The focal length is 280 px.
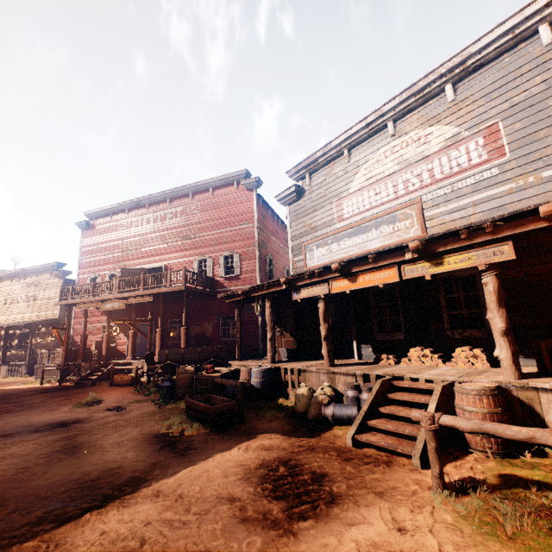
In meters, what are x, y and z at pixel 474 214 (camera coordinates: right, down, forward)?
(4.95, -1.54, 6.88)

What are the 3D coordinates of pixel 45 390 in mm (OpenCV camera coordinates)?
(-11037, 5467, 13203)

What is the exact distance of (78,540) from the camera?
290 cm

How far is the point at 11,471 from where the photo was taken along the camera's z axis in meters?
4.58

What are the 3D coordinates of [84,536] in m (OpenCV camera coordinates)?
(-2.06, 2.80, 2.97)

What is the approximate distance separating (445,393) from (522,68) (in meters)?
7.61

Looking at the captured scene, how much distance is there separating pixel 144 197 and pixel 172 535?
2213cm

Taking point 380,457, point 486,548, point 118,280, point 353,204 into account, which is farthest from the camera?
point 118,280

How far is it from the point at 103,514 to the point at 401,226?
6.94 m

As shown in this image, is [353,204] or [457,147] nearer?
[457,147]

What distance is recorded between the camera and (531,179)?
20.0ft

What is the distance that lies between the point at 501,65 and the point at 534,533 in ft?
30.1

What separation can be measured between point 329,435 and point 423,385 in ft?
6.84

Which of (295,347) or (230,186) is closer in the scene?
(295,347)

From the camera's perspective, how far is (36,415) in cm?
838

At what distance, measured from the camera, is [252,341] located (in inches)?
646

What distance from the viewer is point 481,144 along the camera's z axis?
691 centimetres

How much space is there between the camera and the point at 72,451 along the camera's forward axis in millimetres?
5320

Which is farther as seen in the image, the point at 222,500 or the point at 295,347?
the point at 295,347

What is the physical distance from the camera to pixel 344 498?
338 centimetres

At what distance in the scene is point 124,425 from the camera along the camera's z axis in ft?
22.5

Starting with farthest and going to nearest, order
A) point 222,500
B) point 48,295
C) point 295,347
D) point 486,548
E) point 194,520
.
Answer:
point 48,295 → point 295,347 → point 222,500 → point 194,520 → point 486,548

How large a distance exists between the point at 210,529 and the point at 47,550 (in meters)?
1.61
